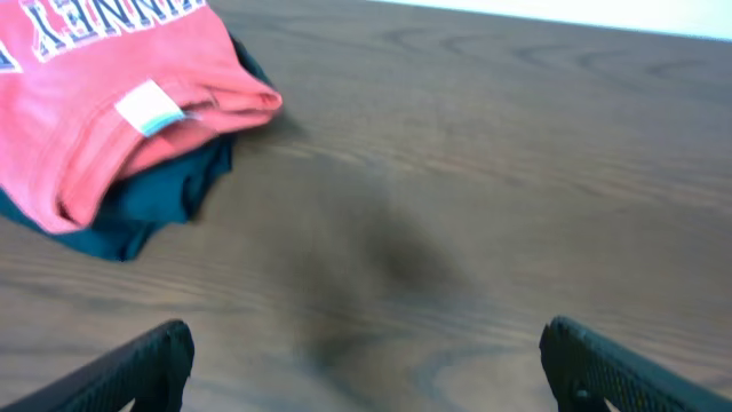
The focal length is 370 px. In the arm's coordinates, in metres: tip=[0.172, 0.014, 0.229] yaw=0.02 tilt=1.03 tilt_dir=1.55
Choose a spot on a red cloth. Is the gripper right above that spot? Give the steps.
Red cloth: pixel (72, 148)
Where the gripper would land: (349, 409)
Gap right in the picture ≈ -0.210 m
Gap up in the picture ≈ 0.157 m
Picture right, in the arm's axes = (cos(yaw), sin(yaw)) = (cos(0.02), sin(0.02)) = (1.000, 0.020)
Picture up, in the arm's axes = (-sin(yaw), cos(yaw)) = (-0.020, 1.000)
Move = gap right × picture right + gap up × picture up = -0.210 × (1.000, 0.020) + 0.157 × (-0.020, 1.000) = (-0.213, 0.153) m
New position = tip + move = (0.172, 0.014) + (-0.213, 0.153) = (-0.041, 0.167) m
Distance to move = √((-0.213)² + 0.153²) = 0.262 m
Lined up (within 0.02 m)? 0.262 ≥ 0.02, so no
